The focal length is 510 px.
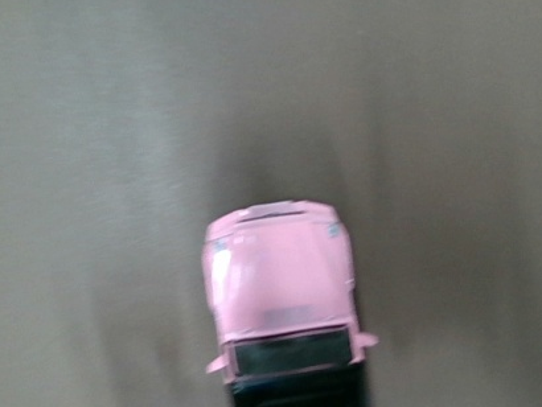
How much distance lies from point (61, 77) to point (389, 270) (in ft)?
0.473

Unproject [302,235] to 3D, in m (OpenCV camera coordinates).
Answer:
(0.010, 0.011, 0.171)

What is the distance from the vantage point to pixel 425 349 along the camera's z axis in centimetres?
20.4

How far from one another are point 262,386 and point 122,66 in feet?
0.412

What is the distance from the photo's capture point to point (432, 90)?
200 mm

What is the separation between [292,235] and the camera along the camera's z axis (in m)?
0.171

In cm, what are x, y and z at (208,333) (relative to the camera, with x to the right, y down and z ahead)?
(-2.5, 5.2, 20.1)

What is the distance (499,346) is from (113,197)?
166 millimetres

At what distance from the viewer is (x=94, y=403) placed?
20.0 centimetres

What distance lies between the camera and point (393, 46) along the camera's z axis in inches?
7.81

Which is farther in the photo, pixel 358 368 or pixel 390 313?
pixel 390 313

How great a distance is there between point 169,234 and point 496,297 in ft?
0.439

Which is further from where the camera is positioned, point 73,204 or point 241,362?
point 73,204

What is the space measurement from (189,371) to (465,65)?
162 millimetres

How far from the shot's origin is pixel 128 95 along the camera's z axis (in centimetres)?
19.6

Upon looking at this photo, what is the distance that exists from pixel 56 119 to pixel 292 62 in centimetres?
9.1

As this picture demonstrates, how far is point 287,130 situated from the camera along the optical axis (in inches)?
7.82

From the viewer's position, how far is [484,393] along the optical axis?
0.672 feet

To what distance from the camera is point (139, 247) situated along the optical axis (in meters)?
0.198

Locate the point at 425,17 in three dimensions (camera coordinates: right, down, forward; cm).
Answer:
(5.9, -7.0, 19.8)

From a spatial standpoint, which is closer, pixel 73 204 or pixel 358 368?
pixel 358 368
